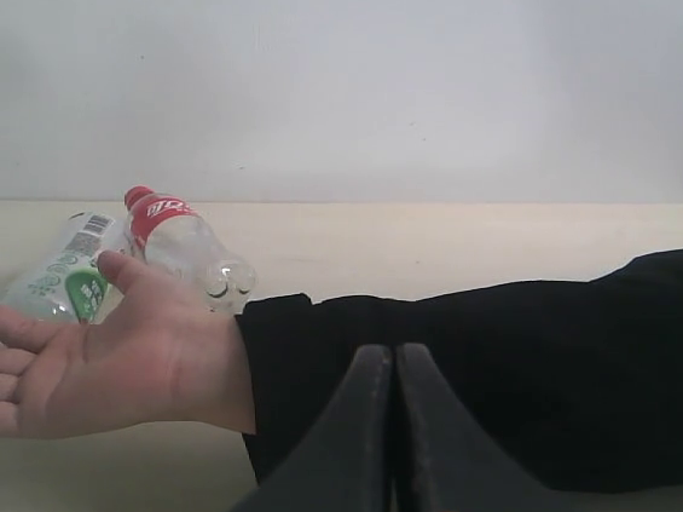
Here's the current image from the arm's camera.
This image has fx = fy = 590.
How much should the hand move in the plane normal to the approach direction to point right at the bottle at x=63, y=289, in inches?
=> 8.7 to the left / 4.5 down
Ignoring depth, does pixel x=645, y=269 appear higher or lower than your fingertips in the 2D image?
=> higher
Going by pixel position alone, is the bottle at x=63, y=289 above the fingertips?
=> yes
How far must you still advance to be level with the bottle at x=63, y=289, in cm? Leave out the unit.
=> 27.7
